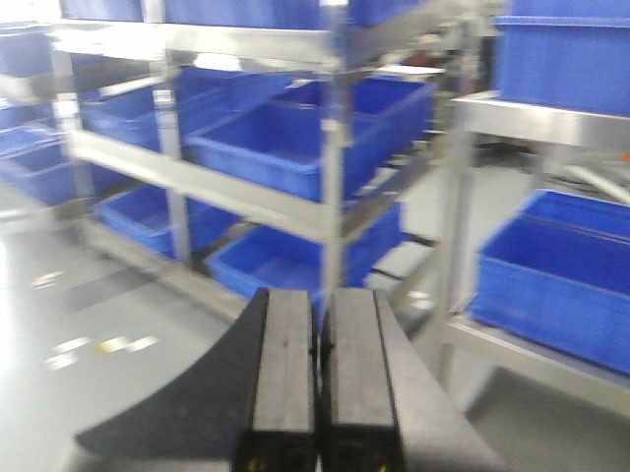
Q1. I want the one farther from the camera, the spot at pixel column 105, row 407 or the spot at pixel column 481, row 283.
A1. The spot at pixel column 105, row 407

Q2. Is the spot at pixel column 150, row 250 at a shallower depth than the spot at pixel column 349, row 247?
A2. No

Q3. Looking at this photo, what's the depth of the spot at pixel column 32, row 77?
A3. Around 197 cm

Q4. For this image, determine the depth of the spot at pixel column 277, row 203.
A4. Around 132 cm

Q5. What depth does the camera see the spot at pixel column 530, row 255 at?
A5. Around 127 cm

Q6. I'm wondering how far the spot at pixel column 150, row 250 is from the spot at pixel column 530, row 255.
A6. Around 130 cm

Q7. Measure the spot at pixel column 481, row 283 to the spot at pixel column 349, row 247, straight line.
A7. Around 46 cm

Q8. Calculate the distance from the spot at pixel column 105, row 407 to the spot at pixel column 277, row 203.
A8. Around 74 cm

